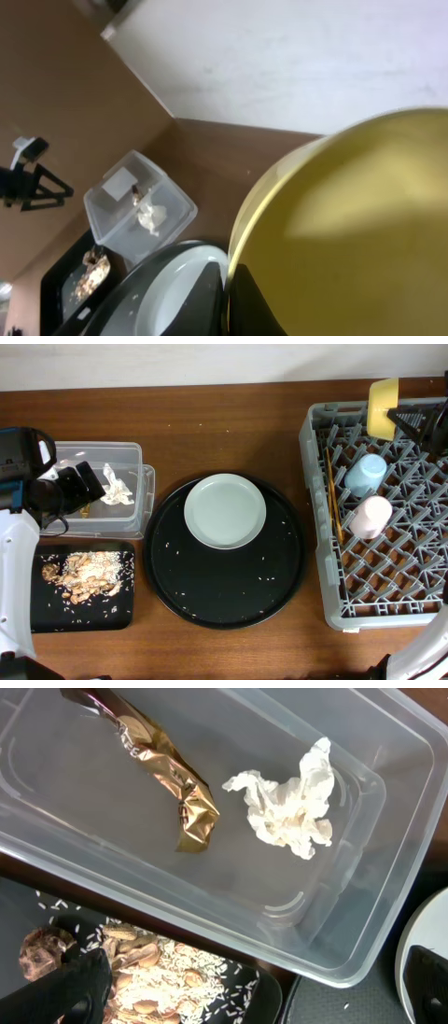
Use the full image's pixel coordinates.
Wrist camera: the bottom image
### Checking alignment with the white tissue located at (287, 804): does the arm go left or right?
right

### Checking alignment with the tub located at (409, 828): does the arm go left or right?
right

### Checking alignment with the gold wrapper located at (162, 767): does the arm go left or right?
left

